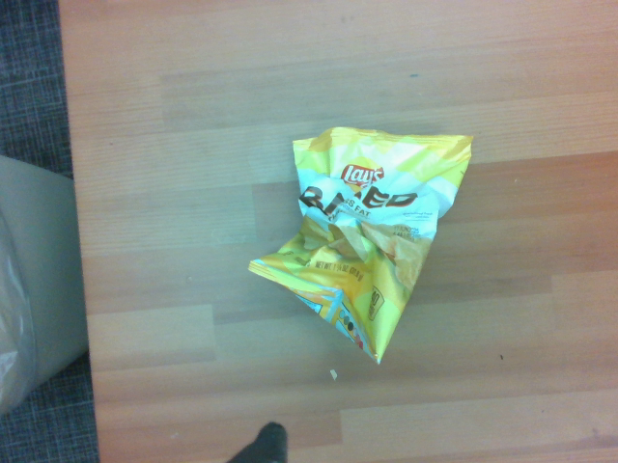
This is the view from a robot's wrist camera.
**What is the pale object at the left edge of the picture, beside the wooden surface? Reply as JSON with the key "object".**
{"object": "a pale bin-like container with a plastic liner"}

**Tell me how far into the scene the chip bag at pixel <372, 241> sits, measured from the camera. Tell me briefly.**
38.0 cm.

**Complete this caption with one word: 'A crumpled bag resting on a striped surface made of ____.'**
Wood

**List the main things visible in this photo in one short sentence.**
A crumpled yellow snack bag lies on a wooden surface, with a pale bin-like container at the left, dark woven-looking flooring, and a dark tip at the bottom edge.

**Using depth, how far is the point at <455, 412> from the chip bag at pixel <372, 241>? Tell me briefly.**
My estimate is 14.7 cm.

